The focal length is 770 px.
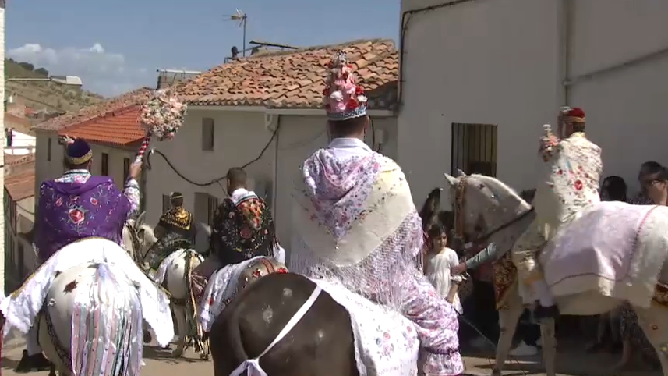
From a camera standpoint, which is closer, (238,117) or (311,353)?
(311,353)

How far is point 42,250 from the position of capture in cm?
570

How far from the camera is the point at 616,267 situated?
6.07 meters

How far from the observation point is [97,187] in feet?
18.4

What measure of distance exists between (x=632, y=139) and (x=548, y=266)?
3071mm

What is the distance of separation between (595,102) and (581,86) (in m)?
0.30

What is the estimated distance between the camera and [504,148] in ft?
35.1

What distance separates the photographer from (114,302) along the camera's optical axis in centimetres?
509

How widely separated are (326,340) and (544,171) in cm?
331

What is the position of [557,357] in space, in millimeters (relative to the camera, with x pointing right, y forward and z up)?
(2512, 8670, -1904)

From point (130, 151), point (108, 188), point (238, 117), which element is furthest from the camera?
point (130, 151)

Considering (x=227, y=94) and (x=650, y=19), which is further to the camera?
(x=227, y=94)

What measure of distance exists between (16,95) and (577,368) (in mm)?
66639

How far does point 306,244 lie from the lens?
14.3ft

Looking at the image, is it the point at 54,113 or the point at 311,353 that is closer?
the point at 311,353

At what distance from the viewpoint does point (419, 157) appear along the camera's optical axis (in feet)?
41.7

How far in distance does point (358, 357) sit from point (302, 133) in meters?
12.0

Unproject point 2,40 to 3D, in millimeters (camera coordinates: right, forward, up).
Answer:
(-6272, 14440, 2782)

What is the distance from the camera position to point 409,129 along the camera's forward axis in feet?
42.5

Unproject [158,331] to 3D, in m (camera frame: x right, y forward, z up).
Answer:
(-1.26, 5.52, -1.03)

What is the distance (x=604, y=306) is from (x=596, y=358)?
7.81 feet

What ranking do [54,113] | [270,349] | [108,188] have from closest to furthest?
[270,349] < [108,188] < [54,113]

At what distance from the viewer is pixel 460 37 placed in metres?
11.8
